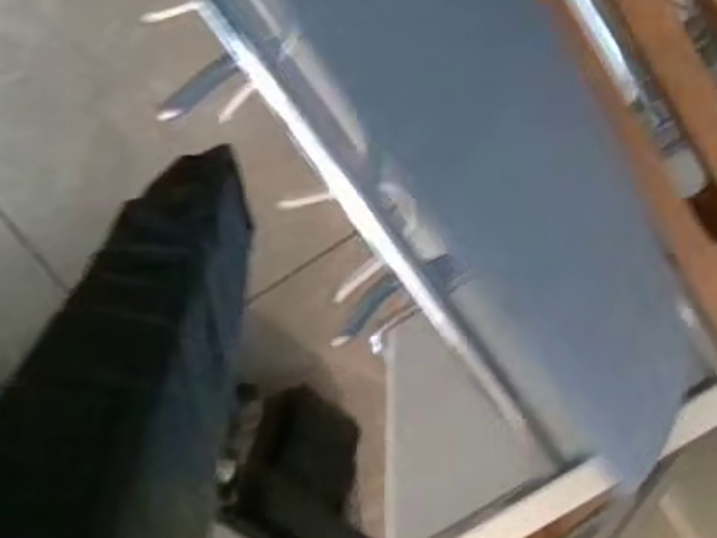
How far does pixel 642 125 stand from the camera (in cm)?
23.1

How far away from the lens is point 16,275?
2.815ft

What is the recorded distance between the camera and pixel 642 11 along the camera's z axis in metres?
0.22

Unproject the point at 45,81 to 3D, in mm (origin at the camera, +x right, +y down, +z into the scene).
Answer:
(-205, -126, 776)

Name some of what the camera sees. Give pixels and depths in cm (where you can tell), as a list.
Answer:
- pale-blue plate [383,4]
- slotted wooden bar [626,21]: 22.3 cm

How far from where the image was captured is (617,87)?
23.0cm

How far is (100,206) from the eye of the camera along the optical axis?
822 millimetres

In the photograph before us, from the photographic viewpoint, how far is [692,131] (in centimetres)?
22.7

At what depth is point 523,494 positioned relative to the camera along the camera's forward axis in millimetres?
257

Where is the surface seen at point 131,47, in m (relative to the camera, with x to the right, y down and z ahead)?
(-0.146, -0.147, 0.759)

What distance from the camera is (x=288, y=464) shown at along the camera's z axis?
74.8 cm
